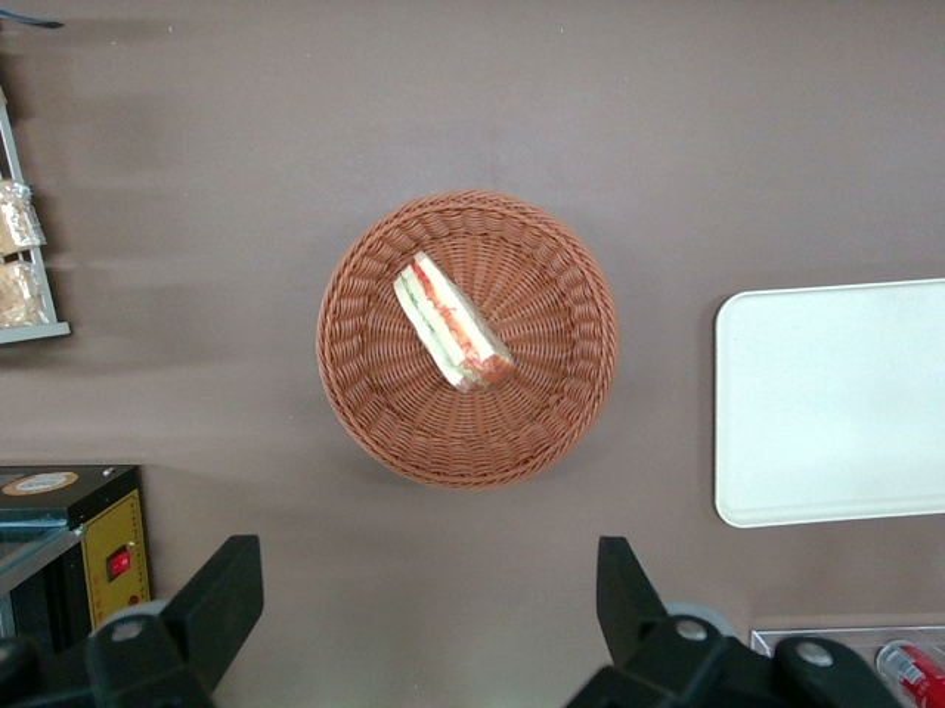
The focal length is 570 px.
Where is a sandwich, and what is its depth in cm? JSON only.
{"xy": [451, 322], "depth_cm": 51.7}
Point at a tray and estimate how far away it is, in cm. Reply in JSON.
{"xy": [826, 401], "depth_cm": 63.0}
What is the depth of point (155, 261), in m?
0.592
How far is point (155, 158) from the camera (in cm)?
57.7
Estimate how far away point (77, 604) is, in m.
0.517
